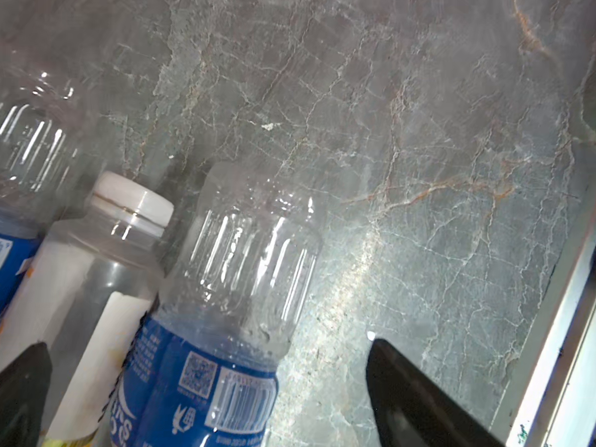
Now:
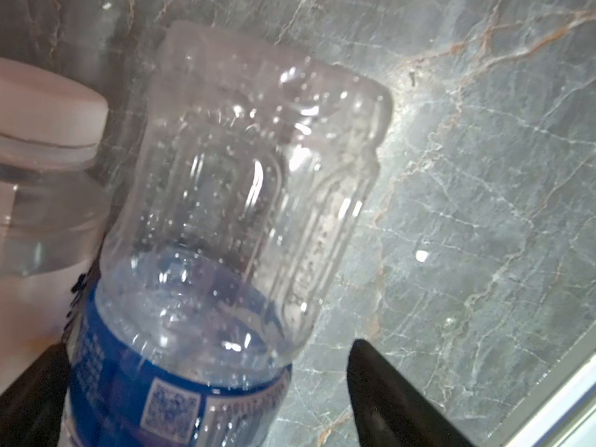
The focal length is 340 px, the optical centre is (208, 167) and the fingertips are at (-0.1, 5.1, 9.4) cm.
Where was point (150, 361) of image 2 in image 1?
[188, 341]
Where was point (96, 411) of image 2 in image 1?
[146, 385]
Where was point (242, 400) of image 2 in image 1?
[243, 375]
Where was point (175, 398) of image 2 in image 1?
[202, 363]
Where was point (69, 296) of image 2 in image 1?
[137, 324]
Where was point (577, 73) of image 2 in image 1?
[440, 216]
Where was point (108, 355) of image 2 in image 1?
[161, 341]
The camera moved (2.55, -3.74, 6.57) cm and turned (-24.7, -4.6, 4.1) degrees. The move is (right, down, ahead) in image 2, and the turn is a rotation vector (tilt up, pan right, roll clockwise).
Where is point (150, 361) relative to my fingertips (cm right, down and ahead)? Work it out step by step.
In image 1: (188, 341)
Lens distortion: small
Corrected for the turn = (188, 341) rotated by (24.7, 4.6, -4.1) degrees = (223, 181)
Disparity in y = 181 - 361 = -180 px
Pixels from centre = 181 - 167 = 14 px
Depth = (focal length * move down - pixels from centre * move ahead) / disparity = (340 * (-3.74) - 14 * 6.57) / (-180) = (-1271.6 - 91.98) / (-180) = -1363.58 / (-180) = 7.6 cm
Right of the camera: about -1.3 cm
Down from the camera: about 4.0 cm
From the fingertips = (right, down, depth) - fingertips = (-1.3, 4.0, 7.6) - (-0.1, 5.1, 9.4) = (-1.2, -1.1, -1.8) cm
Between the fingers? maybe
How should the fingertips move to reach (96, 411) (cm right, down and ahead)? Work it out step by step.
In image 1: (146, 385)
Lens distortion: small
Corrected for the turn = (146, 385) rotated by (24.7, 4.6, -4.1) degrees = (190, 216)
Disparity in y = 216 - 411 = -195 px
Pixels from centre = 216 - 167 = 49 px
Depth = (focal length * move down - pixels from centre * move ahead) / disparity = (340 * (-3.74) - 49 * 6.57) / (-195) = (-1271.6 - 321.93) / (-195) = -1593.53 / (-195) = 8.2 cm
Right of the camera: about -2.7 cm
Down from the camera: about 5.5 cm
From the fingertips = (right, down, depth) - fingertips = (-2.7, 5.5, 8.2) - (-0.1, 5.1, 9.4) = (-2.6, 0.4, -1.2) cm
Between the fingers? maybe
